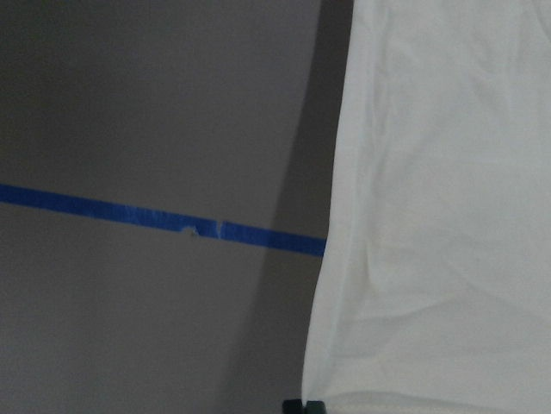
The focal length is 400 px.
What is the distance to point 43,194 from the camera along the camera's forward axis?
22.1cm

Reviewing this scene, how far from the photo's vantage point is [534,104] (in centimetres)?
21.6

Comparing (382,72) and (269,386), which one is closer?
(382,72)

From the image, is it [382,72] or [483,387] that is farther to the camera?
[483,387]

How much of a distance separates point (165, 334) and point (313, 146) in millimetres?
135

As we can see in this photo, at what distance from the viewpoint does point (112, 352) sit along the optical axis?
0.230 m

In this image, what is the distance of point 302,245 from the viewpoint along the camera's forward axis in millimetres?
223

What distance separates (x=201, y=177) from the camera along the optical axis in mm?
220

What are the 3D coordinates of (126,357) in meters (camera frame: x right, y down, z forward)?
(-0.086, 0.085, 0.230)

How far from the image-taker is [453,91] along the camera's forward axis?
214 millimetres

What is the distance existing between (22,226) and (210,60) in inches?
5.46

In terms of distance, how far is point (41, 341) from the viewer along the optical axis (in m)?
0.229

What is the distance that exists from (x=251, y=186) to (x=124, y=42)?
0.102 meters

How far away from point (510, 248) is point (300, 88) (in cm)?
14.7

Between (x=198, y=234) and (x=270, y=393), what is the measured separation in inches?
4.01

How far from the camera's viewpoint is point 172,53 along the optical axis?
213mm

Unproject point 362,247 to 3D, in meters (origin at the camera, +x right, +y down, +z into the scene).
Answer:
(0.047, 0.021, 0.219)

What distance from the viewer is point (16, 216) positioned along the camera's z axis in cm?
22.2

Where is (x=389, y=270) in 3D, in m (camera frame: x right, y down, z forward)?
(0.063, 0.034, 0.221)

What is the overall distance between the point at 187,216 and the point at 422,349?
0.499 feet
